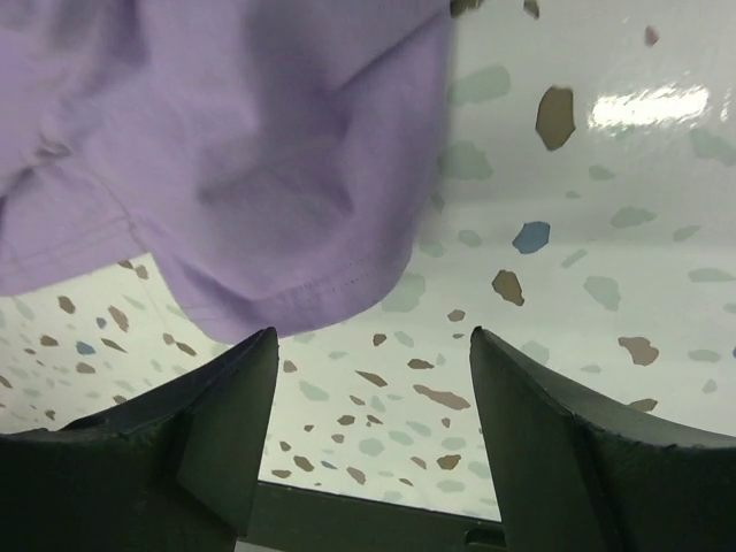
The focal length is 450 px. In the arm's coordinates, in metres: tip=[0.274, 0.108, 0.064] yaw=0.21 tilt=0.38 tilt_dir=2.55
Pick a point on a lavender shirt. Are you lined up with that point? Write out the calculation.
Lavender shirt: pixel (265, 173)
Going straight down, the gripper lands at: (398, 279)
Error right in the image ≈ -0.043 m
Error up in the image ≈ 0.045 m
Image right, in the arm's axes = (cos(yaw), sin(yaw)) = (cos(0.21), sin(0.21)) = (0.978, 0.208)
Image up, in the arm's axes = (-sin(yaw), cos(yaw)) = (-0.208, 0.978)
Move = error right * image right + error up * image up = -0.043 * (0.978, 0.208) + 0.045 * (-0.208, 0.978) = (-0.051, 0.035) m
Goal = tip + move = (0.274, 0.108) + (-0.051, 0.035) = (0.223, 0.143) m
Distance to move = sqrt((-0.051)^2 + 0.035^2) = 0.062 m
Lined up (within 0.02 m)? 0.062 >= 0.02, so no
